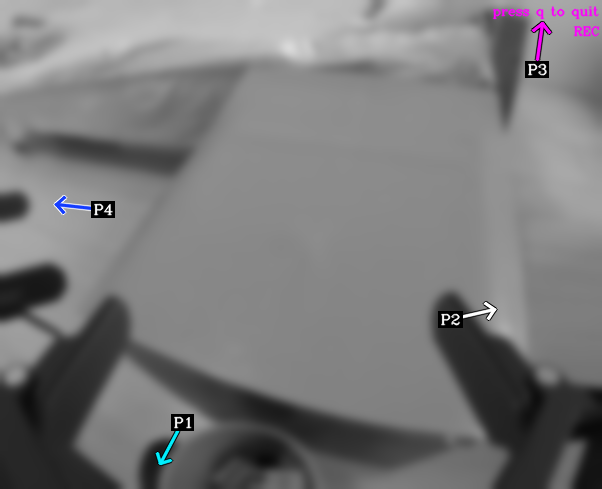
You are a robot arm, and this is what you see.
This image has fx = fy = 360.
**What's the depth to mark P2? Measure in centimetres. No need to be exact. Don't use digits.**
thirty-two centimetres

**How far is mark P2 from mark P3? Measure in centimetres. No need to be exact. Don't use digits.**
one hundred fifty-four centimetres

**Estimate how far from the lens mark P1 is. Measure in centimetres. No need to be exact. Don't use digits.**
fifty-two centimetres

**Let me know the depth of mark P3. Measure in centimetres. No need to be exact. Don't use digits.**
one hundred eleven centimetres

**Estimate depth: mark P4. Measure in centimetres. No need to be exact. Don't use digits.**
one hundred seven centimetres

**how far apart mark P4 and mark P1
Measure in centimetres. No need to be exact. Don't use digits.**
ninety-eight centimetres

